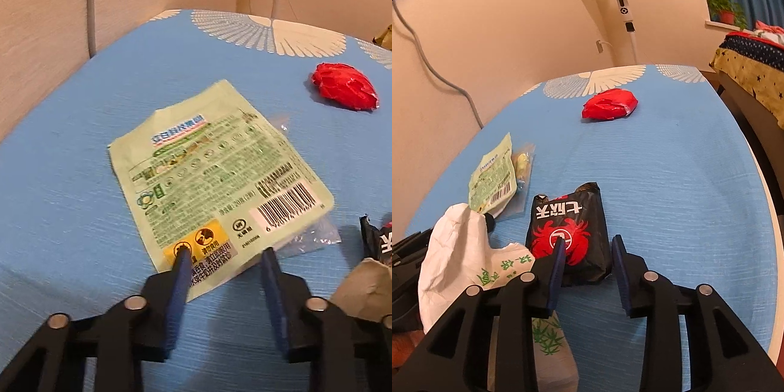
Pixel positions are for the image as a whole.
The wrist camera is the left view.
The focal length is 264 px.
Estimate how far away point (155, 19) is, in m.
0.353
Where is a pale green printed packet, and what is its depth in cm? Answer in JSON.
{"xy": [219, 175], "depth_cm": 15.0}
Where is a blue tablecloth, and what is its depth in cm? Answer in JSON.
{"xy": [57, 209], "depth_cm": 13.4}
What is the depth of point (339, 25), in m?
1.153
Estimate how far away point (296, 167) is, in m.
0.144
